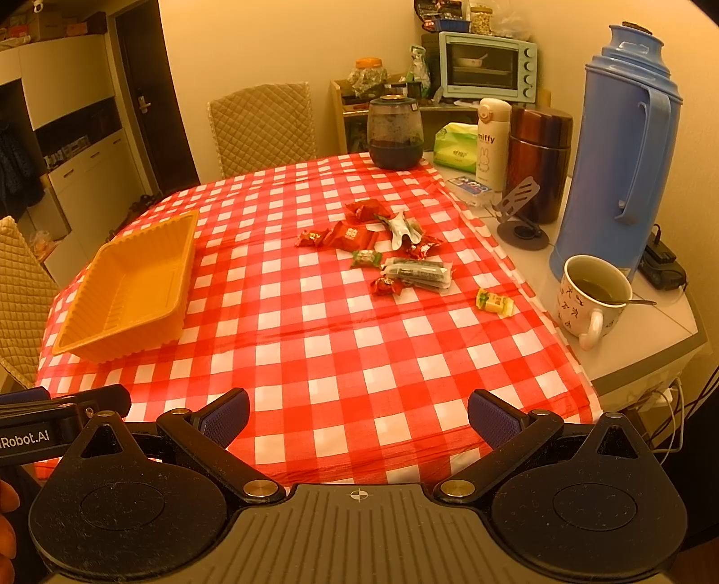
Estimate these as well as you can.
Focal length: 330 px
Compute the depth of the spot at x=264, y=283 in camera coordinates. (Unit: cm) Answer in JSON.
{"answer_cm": 44.6}
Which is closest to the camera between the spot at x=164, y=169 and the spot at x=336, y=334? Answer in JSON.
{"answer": "spot at x=336, y=334"}
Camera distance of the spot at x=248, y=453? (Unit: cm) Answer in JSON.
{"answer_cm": 27.0}
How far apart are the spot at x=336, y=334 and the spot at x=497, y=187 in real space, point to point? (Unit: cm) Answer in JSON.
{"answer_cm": 46.1}
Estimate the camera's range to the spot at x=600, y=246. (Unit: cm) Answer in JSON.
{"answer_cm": 32.3}
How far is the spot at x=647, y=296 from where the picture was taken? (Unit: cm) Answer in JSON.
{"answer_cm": 36.1}
